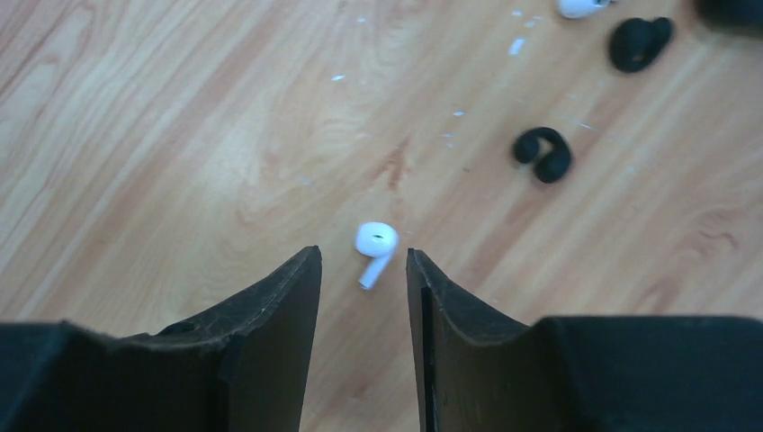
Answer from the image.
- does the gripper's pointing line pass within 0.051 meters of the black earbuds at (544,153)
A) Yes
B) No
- B) No
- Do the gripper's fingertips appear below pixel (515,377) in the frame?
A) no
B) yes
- A) no
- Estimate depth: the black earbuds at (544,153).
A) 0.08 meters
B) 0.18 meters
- B) 0.18 meters
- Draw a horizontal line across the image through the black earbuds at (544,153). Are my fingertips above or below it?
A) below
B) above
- A) below
